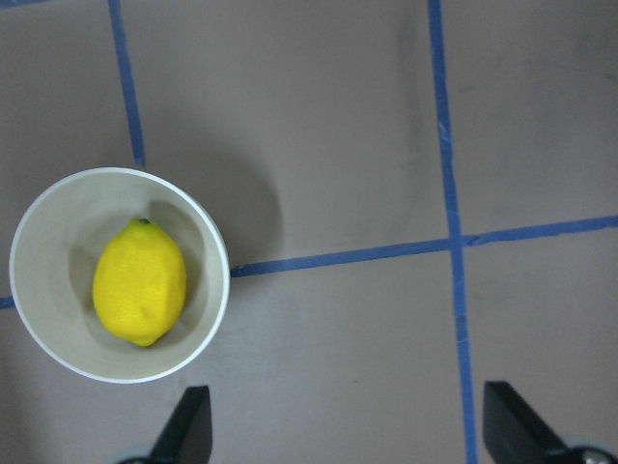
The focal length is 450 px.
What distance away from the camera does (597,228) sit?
35.8 centimetres

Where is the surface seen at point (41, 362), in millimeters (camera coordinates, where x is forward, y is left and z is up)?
(390, 235, -114)

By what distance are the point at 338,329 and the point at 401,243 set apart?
8.9 cm

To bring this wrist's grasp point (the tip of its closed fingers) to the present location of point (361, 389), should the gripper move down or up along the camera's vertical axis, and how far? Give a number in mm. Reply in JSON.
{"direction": "down", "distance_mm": 77}

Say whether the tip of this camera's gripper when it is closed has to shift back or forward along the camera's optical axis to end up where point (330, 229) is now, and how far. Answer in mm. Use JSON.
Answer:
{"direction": "forward", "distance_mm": 204}

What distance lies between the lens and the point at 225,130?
35.4 cm

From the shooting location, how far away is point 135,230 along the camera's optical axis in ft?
1.071

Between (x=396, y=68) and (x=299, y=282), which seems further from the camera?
(x=299, y=282)

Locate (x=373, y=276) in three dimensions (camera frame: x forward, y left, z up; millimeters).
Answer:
(369, -51, -37)

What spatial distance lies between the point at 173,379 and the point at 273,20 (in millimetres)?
305

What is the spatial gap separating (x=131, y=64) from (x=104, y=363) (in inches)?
8.93

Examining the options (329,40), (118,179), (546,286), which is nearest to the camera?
(118,179)

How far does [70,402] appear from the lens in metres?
0.394

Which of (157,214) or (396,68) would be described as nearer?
(396,68)

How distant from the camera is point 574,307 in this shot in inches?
14.52

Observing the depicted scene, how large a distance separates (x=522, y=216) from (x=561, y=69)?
11.5 cm

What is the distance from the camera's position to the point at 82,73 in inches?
13.79

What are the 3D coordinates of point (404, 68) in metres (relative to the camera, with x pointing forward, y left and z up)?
(0.344, -0.071, 0.125)

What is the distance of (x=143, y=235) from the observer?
0.325 metres

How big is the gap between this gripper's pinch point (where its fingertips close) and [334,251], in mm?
211

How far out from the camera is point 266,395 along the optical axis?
387 millimetres

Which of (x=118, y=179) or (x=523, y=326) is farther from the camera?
(x=523, y=326)

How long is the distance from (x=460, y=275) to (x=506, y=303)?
4.5 cm

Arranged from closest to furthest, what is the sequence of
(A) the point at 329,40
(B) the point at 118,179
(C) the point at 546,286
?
(B) the point at 118,179 < (A) the point at 329,40 < (C) the point at 546,286

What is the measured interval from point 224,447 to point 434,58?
0.368 metres

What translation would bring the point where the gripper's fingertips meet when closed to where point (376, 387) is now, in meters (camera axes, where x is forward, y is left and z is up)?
(0.223, -0.044, -0.075)

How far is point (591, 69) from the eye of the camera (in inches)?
13.39
